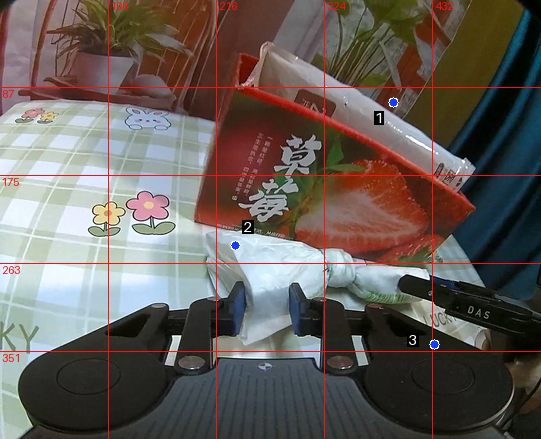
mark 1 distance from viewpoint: 520mm
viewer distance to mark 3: 58mm
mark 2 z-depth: 152mm
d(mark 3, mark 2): 120mm
